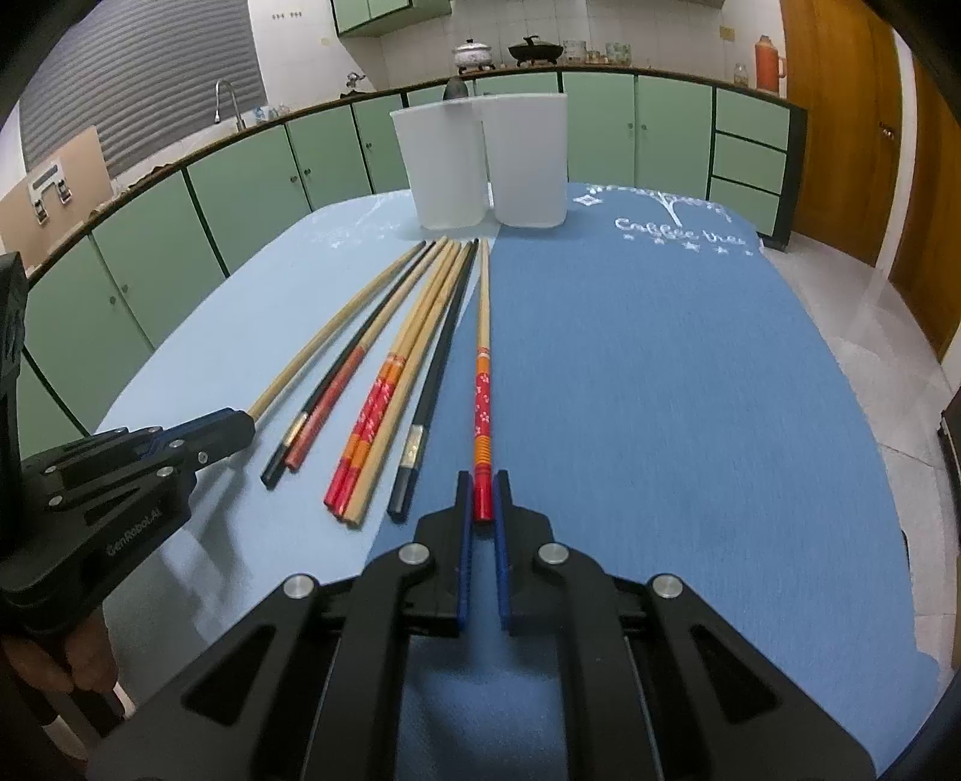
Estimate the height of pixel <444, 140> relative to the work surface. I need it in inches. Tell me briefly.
Pixel <444, 140> is 3.4 inches above the work surface.

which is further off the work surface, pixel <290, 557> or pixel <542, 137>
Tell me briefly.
The one that's higher is pixel <542, 137>.

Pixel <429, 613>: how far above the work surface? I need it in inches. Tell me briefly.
Measured up from the work surface, pixel <429, 613> is at 2.0 inches.

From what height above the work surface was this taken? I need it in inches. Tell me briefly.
The lens's height over the work surface is 4.8 inches.

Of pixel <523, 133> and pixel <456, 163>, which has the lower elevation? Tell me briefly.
Of pixel <523, 133> and pixel <456, 163>, pixel <456, 163> is lower.

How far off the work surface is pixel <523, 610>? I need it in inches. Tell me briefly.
Relative to the work surface, the height of pixel <523, 610> is 1.9 inches.

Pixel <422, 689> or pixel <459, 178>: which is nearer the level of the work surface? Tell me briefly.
The one that's lower is pixel <422, 689>.

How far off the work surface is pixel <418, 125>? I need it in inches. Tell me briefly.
Pixel <418, 125> is 4.1 inches above the work surface.

